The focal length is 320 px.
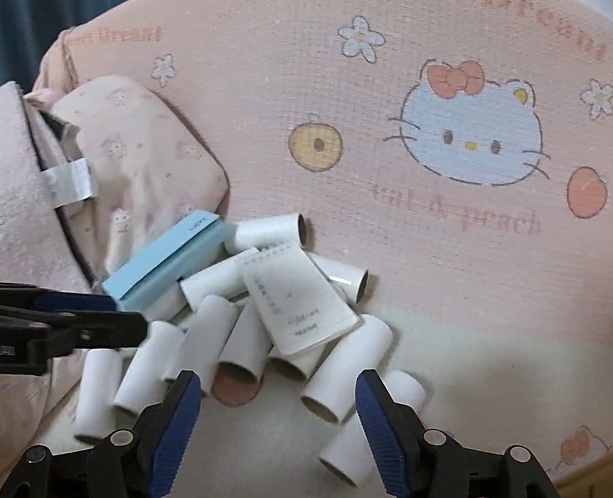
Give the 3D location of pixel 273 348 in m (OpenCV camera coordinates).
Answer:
(-0.030, 0.092, 0.277)

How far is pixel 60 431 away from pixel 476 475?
1.043 feet

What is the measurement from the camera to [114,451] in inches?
2.02

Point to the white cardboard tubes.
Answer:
[348,452]

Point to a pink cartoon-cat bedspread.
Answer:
(454, 234)

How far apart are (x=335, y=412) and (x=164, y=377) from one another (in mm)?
145

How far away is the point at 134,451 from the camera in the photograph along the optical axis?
55mm

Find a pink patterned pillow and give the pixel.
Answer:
(142,152)

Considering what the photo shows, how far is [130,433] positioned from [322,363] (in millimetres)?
235

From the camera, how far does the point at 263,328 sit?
28.6 cm

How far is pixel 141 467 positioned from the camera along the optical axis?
5.1cm

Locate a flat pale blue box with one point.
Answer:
[167,265]

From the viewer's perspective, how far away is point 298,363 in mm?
269

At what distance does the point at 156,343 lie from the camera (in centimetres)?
23.4

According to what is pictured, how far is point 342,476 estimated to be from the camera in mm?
206

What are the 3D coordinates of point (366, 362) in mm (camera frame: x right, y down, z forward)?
(57, 102, 271)

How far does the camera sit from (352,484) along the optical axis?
202mm

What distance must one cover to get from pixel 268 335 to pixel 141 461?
0.23 meters
